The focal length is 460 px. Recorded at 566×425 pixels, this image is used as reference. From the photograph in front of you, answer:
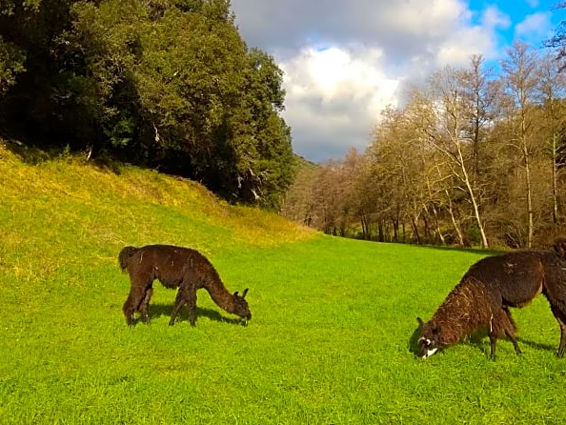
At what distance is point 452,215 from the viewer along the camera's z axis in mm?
46996

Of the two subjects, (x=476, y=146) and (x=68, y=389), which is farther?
(x=476, y=146)

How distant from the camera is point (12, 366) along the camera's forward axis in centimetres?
788

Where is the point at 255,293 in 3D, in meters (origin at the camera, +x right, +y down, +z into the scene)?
(-0.78, 2.50, 15.00)

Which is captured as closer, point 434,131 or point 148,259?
point 148,259

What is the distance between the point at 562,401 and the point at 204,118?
92.9ft

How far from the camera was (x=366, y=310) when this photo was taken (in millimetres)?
12340

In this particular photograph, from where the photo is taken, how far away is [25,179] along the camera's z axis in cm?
2202

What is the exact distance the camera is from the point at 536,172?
38.7 meters

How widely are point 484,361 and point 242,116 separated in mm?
29082

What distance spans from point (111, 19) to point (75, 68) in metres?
3.12

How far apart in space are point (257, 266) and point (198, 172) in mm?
19084

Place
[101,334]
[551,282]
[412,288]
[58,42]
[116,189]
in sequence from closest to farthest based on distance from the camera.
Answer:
[551,282]
[101,334]
[412,288]
[58,42]
[116,189]

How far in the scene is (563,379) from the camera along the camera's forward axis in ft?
21.1

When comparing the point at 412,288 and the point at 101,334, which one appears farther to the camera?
the point at 412,288

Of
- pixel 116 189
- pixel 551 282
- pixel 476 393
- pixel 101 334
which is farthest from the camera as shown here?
pixel 116 189

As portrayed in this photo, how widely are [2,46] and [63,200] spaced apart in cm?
679

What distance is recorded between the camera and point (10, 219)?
1769 centimetres

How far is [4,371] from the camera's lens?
302 inches

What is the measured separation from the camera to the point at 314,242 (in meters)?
36.5

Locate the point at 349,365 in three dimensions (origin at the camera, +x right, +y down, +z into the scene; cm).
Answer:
(111, 247, 759)

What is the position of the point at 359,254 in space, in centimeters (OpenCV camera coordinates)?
(497, 263, 2904)

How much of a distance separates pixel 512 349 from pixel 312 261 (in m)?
16.0
